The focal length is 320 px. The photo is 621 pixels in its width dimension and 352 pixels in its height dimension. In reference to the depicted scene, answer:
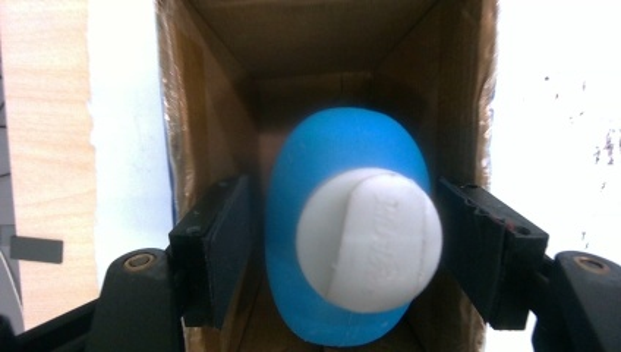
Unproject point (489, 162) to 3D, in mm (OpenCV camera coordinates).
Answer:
(56, -4, 98)

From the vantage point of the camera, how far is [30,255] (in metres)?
0.286

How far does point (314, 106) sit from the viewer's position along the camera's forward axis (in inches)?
10.22

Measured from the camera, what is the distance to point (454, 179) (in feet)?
0.331

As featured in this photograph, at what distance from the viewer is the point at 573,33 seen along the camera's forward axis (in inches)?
10.08

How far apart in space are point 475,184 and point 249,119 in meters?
0.160

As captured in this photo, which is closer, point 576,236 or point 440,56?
point 440,56

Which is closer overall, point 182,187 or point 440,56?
point 182,187

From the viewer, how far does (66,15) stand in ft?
0.874

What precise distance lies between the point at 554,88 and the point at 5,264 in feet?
1.683

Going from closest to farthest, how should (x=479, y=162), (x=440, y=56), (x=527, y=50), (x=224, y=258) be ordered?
(x=224, y=258) → (x=479, y=162) → (x=440, y=56) → (x=527, y=50)

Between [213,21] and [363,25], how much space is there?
0.215ft

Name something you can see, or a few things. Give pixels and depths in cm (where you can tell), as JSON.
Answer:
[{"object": "blue bottle", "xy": [330, 154]}, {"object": "open box", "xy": [220, 88], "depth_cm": 14.3}]

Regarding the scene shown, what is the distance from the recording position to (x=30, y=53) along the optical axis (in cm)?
27.1

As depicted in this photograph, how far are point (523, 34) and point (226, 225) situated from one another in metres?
0.291

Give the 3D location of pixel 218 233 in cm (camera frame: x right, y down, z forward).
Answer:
(-2.1, 1.3, 7.3)

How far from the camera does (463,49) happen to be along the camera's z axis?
106mm

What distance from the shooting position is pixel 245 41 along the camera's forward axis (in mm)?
151
